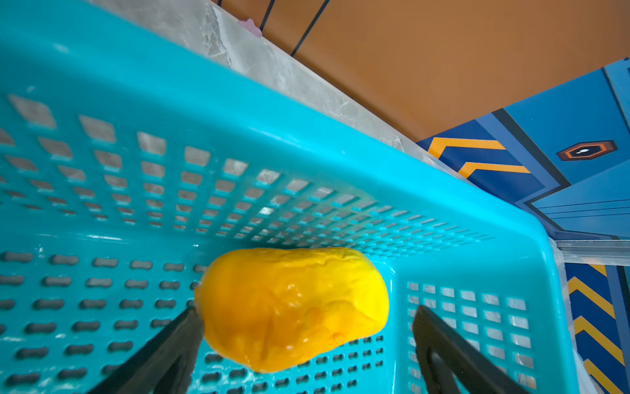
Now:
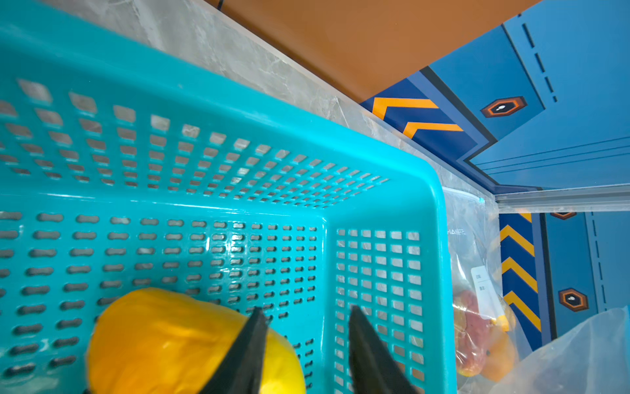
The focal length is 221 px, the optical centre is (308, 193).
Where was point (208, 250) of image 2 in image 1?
hidden
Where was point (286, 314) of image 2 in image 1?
[354, 381]
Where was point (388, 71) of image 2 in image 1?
[455, 113]
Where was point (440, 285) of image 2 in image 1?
[565, 374]
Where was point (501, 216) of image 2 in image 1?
[567, 265]
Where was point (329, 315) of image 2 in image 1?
[400, 386]
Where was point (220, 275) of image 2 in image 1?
hidden
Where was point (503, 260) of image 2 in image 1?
[574, 319]
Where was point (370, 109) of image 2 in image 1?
[426, 148]
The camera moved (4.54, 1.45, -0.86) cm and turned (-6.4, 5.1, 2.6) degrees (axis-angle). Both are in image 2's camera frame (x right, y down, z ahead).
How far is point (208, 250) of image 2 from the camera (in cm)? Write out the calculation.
Same point in image 1: hidden, so can't triangulate
Estimated depth ~ 16.3 cm
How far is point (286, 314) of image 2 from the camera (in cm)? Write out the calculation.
Same point in image 1: (354, 381)
Lens distortion: small, but non-square pixels can throw off triangulation
Estimated depth ~ 19.7 cm
